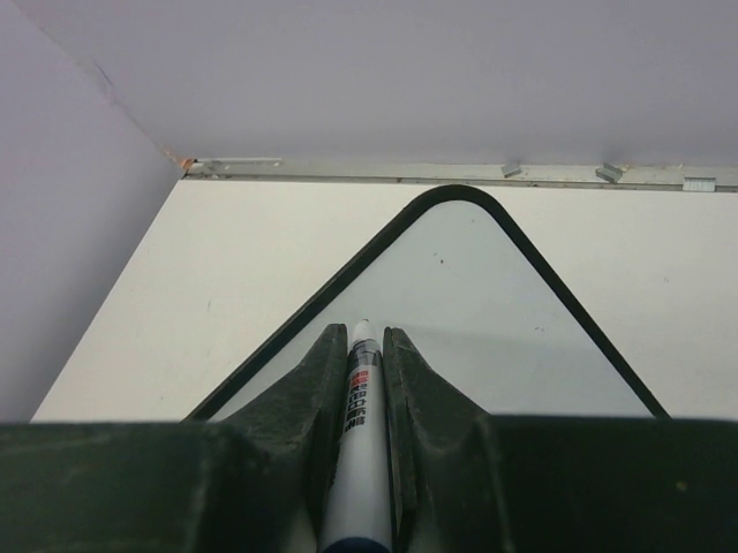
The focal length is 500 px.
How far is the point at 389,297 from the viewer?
0.624ft

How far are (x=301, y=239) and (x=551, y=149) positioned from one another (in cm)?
29.4

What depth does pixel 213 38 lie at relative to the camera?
0.530 metres

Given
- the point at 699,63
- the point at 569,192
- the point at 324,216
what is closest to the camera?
the point at 699,63

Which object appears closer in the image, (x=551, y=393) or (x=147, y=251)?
(x=551, y=393)

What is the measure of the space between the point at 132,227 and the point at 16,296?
184mm

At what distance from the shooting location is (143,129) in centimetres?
75.5

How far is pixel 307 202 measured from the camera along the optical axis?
63.0cm

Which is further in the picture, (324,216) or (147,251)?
(147,251)

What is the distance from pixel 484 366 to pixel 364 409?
0.368 feet

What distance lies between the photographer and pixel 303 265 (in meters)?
0.573

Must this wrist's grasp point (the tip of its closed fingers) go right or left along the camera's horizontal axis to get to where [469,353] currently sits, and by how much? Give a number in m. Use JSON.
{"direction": "right", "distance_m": 0.042}

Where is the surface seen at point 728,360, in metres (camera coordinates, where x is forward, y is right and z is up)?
(0.357, 0.261, -0.061)

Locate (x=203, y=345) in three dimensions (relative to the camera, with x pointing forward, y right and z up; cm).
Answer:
(56.9, -18.7, -7.8)

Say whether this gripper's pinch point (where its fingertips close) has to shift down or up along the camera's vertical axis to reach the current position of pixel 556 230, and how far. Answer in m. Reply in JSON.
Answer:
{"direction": "up", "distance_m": 0.061}

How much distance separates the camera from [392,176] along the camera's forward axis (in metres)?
0.606

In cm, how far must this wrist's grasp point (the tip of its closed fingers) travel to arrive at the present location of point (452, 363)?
6.3

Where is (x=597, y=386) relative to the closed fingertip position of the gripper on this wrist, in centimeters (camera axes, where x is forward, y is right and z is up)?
(5.9, 9.8, -2.8)

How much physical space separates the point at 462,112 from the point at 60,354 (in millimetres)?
618

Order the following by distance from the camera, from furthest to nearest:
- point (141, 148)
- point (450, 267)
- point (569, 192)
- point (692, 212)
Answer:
point (141, 148)
point (569, 192)
point (692, 212)
point (450, 267)

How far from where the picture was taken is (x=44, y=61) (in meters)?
0.626

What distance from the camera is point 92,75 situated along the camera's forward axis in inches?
26.46

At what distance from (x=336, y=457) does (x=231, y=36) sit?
532 millimetres

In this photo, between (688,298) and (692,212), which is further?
(692,212)

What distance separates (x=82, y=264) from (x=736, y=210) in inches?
30.21

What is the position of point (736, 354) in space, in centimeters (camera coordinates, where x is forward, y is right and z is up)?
(35.7, 26.7, -5.7)

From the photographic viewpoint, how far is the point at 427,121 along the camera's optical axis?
534 millimetres
